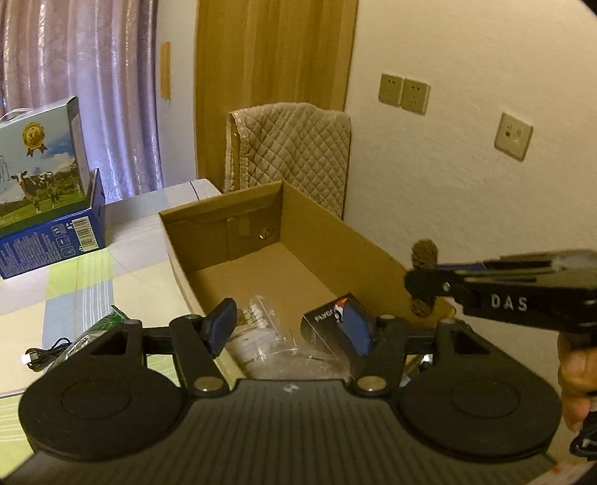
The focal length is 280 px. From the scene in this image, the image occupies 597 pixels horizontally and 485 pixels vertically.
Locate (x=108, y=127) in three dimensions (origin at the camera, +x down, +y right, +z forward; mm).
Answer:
(-558, -927, 1114)

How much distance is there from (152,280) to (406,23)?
881 mm

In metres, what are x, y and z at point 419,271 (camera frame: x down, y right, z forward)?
(0.023, 0.087, 0.174)

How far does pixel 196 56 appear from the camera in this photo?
0.538m

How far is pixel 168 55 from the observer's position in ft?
2.503

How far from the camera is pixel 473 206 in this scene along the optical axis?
59.9 cm

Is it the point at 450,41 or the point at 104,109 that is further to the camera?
the point at 104,109

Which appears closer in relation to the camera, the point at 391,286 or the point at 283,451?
the point at 283,451

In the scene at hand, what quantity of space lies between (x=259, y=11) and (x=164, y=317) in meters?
0.726

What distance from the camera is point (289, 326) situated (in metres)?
0.384

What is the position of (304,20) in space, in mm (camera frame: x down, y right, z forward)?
(-612, 37, 613)

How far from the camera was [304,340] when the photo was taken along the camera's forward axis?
35.8 centimetres

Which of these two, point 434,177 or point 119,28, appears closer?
point 434,177

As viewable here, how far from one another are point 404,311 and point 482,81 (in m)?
0.574

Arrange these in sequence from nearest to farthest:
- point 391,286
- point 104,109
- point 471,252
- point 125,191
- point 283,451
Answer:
point 283,451 → point 391,286 → point 471,252 → point 104,109 → point 125,191

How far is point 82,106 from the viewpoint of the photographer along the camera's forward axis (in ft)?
3.207

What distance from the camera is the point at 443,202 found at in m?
0.675

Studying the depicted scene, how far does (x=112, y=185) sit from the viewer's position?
1286 millimetres

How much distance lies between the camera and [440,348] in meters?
0.072

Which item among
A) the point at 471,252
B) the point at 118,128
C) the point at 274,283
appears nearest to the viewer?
the point at 274,283

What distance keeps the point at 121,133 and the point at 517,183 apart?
161.3 centimetres

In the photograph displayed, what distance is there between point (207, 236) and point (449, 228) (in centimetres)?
62.1

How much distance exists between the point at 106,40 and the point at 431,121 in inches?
56.17
